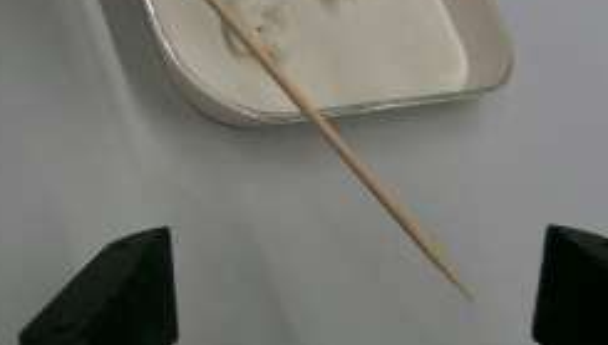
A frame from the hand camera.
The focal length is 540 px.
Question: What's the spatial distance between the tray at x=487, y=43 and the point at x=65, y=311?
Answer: Roughly 8 inches in a straight line.

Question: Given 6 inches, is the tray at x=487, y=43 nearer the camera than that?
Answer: nope

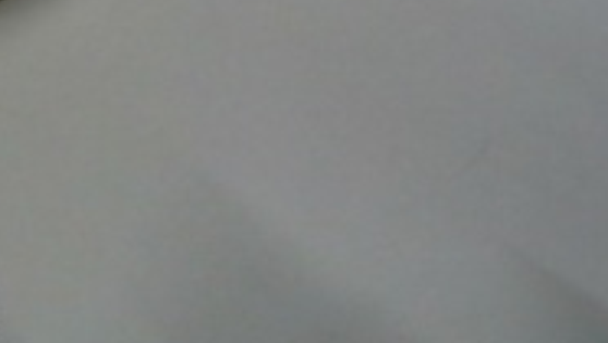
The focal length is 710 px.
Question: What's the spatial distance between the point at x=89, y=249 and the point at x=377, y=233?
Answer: Roughly 2 inches in a straight line.

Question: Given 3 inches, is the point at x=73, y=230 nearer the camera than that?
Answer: nope

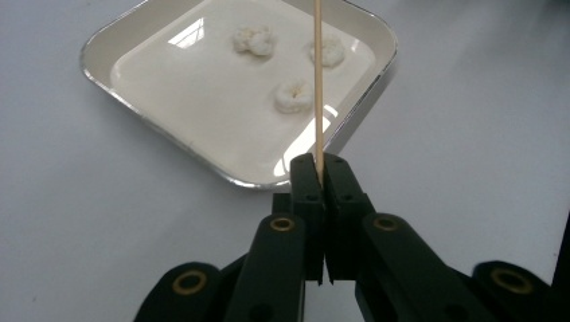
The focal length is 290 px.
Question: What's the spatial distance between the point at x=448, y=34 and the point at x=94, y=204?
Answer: Roughly 10 inches in a straight line.

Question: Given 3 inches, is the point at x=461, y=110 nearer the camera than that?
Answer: nope

